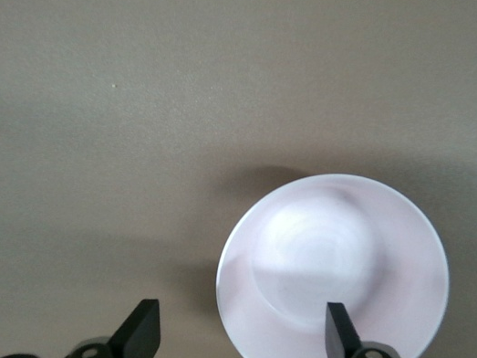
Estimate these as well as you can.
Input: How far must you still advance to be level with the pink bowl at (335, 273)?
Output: Roughly 0.06 m.
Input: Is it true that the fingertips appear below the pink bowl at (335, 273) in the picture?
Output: Yep.
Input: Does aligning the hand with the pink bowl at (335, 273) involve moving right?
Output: Yep.
